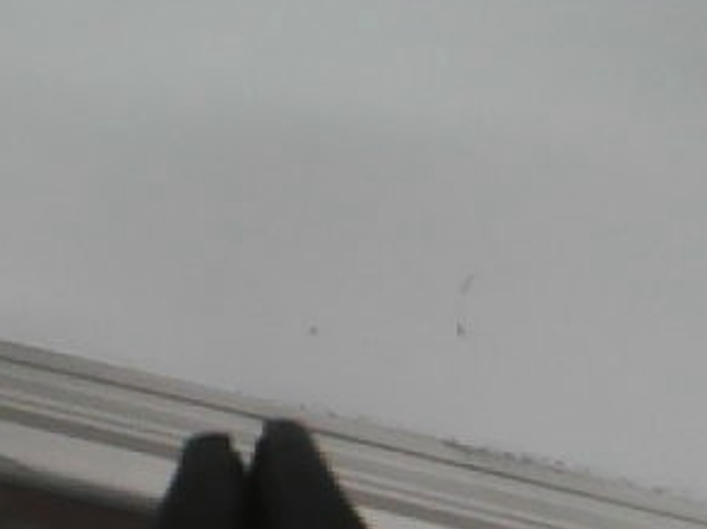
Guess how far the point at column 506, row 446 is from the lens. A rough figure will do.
0.23 m.
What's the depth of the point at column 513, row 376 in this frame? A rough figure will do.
Approximately 0.23 m.
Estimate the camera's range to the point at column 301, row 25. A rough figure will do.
0.22 m from the camera.
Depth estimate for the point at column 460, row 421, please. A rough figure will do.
Depth: 0.23 m.
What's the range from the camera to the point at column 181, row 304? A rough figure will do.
Somewhere near 0.23 m.
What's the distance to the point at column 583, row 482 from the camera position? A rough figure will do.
About 0.24 m.
